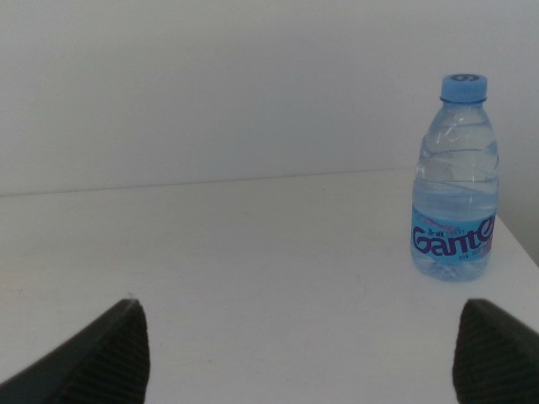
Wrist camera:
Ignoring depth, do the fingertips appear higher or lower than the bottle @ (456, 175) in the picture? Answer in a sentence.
In the picture, the fingertips appear lower than the bottle @ (456, 175).
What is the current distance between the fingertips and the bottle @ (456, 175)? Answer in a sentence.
Right now, the bottle @ (456, 175) is 29.6 cm from the gripper tips.
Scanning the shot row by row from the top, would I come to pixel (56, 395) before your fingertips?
No.
